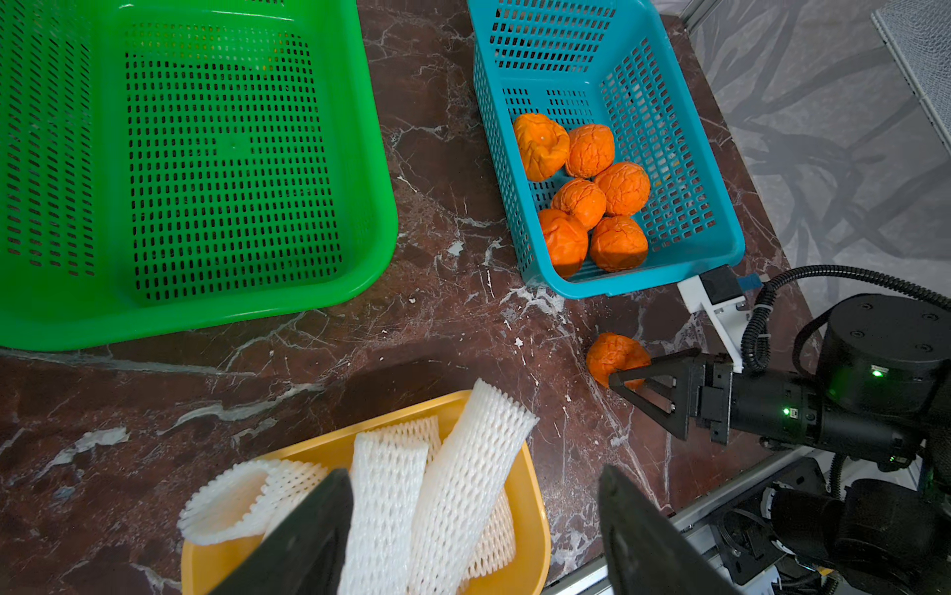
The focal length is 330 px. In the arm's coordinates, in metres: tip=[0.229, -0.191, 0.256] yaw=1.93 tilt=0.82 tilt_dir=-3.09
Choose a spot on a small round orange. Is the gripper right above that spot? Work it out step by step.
Small round orange: at (579, 199)
Going straight down, the gripper lands at: (406, 440)
Gap right in the picture ≈ 0.184 m
Gap up in the picture ≈ 0.232 m
Picture right, in the arm's axes = (cos(yaw), sin(yaw)) = (cos(1.93), sin(1.93)) = (-0.352, 0.936)
Picture up, in the arm's axes = (-sin(yaw), cos(yaw)) = (-0.936, -0.352)
Move = gap right × picture right + gap up × picture up = 0.184 × (-0.352, 0.936) + 0.232 × (-0.936, -0.352) = (-0.282, 0.091) m
Goal = tip + move = (0.229, -0.191) + (-0.282, 0.091) = (-0.053, -0.100) m
Distance to move = √((-0.282)² + 0.091²) = 0.296 m
Lined up (within 0.02 m)? 0.296 ≥ 0.02, so no
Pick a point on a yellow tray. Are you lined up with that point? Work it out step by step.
Yellow tray: at (209, 563)
Going straight down, the gripper lands at: (406, 440)
Gap right in the picture ≈ -0.121 m
Gap up in the picture ≈ -0.071 m
Picture right, in the arm's axes = (cos(yaw), sin(yaw)) = (cos(1.93), sin(1.93)) = (-0.352, 0.936)
Picture up, in the arm's axes = (-sin(yaw), cos(yaw)) = (-0.936, -0.352)
Move = gap right × picture right + gap up × picture up = -0.121 × (-0.352, 0.936) + (-0.071) × (-0.936, -0.352) = (0.109, -0.088) m
Goal = tip + move = (0.229, -0.191) + (0.109, -0.088) = (0.338, -0.279) m
Distance to move = √(0.109² + (-0.088)²) = 0.140 m
Lined up (within 0.02 m)? 0.140 ≥ 0.02, so no
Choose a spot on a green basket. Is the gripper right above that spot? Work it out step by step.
Green basket: at (196, 191)
Going straight down, the gripper lands at: (406, 440)
Gap right in the picture ≈ -0.198 m
Gap up in the picture ≈ 0.205 m
Picture right, in the arm's axes = (cos(yaw), sin(yaw)) = (cos(1.93), sin(1.93)) = (-0.352, 0.936)
Picture up, in the arm's axes = (-sin(yaw), cos(yaw)) = (-0.936, -0.352)
Move = gap right × picture right + gap up × picture up = -0.198 × (-0.352, 0.936) + 0.205 × (-0.936, -0.352) = (-0.122, -0.257) m
Goal = tip + move = (0.229, -0.191) + (-0.122, -0.257) = (0.107, -0.448) m
Distance to move = √((-0.122)² + (-0.257)²) = 0.284 m
Lined up (within 0.02 m)? 0.284 ≥ 0.02, so no
